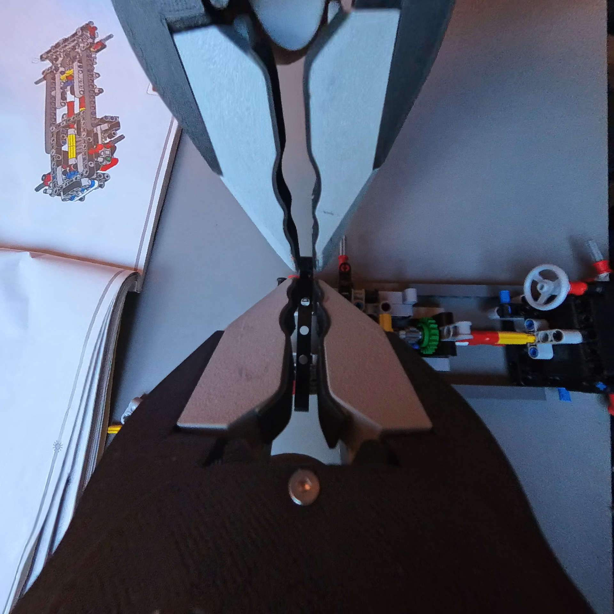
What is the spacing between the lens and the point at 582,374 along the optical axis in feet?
0.444

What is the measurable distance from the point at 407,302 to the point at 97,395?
0.641ft

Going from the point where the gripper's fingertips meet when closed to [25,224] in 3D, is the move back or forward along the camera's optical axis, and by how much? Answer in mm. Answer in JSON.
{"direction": "forward", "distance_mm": 30}

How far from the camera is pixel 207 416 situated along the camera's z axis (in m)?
0.066

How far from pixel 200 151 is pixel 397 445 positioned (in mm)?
116

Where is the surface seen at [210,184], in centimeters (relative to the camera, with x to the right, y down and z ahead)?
(-7.2, -9.1, 19.3)

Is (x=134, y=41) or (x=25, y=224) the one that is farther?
(x=25, y=224)

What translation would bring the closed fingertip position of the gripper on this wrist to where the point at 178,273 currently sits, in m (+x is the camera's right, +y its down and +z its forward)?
(-0.090, -0.009, 0.029)

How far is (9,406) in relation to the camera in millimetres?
152

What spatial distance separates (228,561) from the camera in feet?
0.135

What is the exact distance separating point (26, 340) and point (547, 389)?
0.328 metres

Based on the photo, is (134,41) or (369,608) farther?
(134,41)

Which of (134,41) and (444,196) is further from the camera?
(444,196)

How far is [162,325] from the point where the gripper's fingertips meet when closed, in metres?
0.104

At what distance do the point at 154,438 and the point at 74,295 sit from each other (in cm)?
15.0

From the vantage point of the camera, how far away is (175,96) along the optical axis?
85mm

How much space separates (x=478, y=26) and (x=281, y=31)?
24.9 centimetres

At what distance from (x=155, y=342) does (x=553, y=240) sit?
0.289 meters

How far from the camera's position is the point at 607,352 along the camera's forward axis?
0.126 metres

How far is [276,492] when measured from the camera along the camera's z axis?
0.161ft

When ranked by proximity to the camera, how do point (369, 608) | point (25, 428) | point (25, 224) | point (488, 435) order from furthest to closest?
point (25, 224), point (25, 428), point (488, 435), point (369, 608)

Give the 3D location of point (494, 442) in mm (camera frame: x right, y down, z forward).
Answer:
(44, 32, 61)

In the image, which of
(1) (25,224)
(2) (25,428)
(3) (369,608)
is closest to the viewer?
(3) (369,608)

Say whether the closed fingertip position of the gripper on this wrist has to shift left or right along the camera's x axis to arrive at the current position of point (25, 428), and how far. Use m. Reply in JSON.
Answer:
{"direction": "left", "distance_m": 0.165}

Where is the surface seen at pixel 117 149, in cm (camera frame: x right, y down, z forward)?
(-14.2, -11.8, 19.3)

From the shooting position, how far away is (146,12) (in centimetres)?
7.1

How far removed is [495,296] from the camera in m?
0.173
